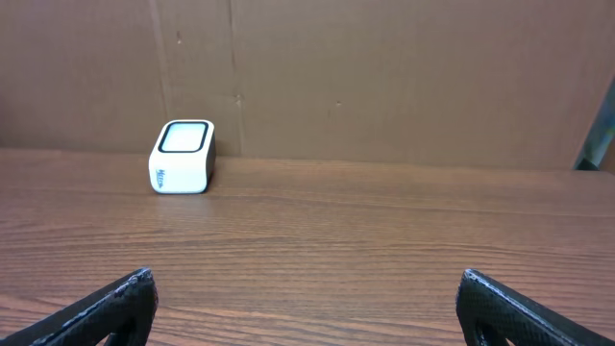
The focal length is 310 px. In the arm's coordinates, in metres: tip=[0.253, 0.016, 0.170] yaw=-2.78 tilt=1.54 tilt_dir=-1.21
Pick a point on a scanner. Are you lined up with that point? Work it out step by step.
Scanner: at (181, 156)
Spot straight below the gripper: below the picture
Gap right in the picture: about -0.195 m
Gap up in the picture: about 0.375 m
Picture right, in the arm's axes = (cos(yaw), sin(yaw)) = (cos(-2.78), sin(-2.78)) = (-0.935, -0.354)
Picture up, in the arm's axes = (-sin(yaw), cos(yaw)) = (0.354, -0.935)
Move = gap right * picture right + gap up * picture up = -0.195 * (-0.935, -0.354) + 0.375 * (0.354, -0.935) = (0.315, -0.282) m
Target = tip + move = (0.253, 0.016) + (0.315, -0.282) = (0.568, -0.266) m
Length of the move = sqrt(0.315^2 + (-0.282)^2) = 0.423 m
Lined up (within 0.02 m)? 0.423 >= 0.02, so no
